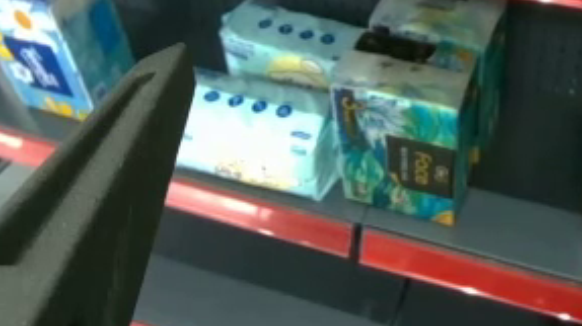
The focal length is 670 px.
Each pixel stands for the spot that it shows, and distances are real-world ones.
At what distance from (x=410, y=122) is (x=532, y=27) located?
0.228 meters

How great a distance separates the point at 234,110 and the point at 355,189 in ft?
0.525

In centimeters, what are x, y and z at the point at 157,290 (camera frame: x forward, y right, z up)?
(109.4, -19.8, -19.4)

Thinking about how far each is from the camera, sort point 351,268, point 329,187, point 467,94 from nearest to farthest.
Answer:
1. point 467,94
2. point 329,187
3. point 351,268

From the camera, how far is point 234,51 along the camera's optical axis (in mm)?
833

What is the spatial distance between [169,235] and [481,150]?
1.940ft

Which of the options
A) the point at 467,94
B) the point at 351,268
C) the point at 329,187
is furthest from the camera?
the point at 351,268

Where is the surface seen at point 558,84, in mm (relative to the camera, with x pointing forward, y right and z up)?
(761, 324, 94)

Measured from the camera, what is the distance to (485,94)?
70.3 centimetres

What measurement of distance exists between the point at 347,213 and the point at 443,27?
23.2cm

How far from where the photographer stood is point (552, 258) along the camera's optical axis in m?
0.687

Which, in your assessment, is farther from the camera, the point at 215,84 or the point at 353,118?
the point at 215,84

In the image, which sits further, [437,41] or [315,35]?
[315,35]

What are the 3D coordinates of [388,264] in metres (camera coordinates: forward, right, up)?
(0.734, 0.109, -0.111)

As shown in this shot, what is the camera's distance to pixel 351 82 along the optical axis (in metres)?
0.631

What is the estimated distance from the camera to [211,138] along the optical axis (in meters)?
0.758

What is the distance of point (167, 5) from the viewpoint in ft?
3.191

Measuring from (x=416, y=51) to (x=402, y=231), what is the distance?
0.664 ft

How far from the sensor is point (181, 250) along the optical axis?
44.84 inches

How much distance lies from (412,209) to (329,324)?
0.359 meters

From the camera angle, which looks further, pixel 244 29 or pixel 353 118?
pixel 244 29

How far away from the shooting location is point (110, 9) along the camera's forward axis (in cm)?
82.6

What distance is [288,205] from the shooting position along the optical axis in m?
0.758
